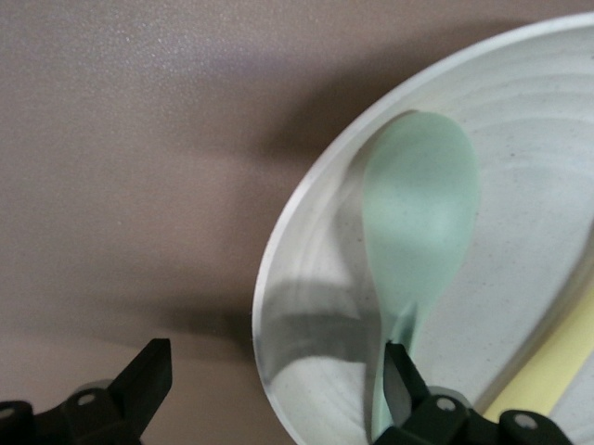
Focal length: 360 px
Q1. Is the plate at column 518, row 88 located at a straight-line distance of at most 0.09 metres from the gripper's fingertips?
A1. No

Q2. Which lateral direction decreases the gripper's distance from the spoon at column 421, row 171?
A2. Right

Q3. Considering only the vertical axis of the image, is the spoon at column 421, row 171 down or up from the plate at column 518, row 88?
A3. Down

